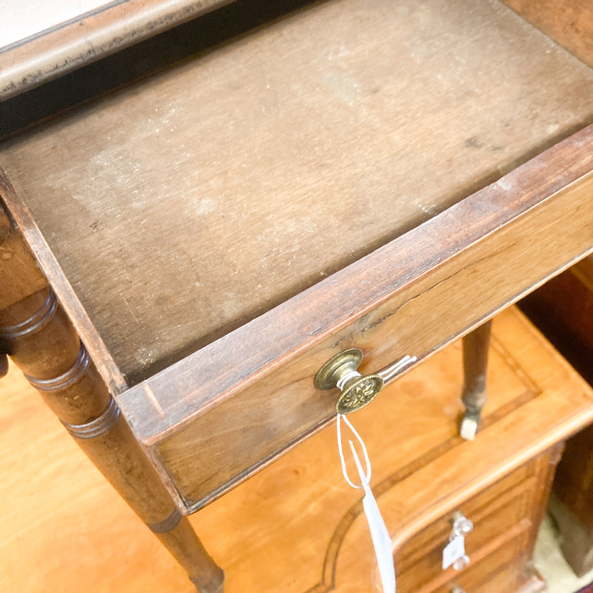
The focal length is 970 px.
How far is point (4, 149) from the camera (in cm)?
79.3
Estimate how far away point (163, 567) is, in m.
0.943
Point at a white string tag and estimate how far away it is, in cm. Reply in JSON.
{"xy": [370, 513], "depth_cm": 74.2}
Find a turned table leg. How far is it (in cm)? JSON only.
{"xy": [474, 379], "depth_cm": 100.5}
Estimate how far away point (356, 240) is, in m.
0.702
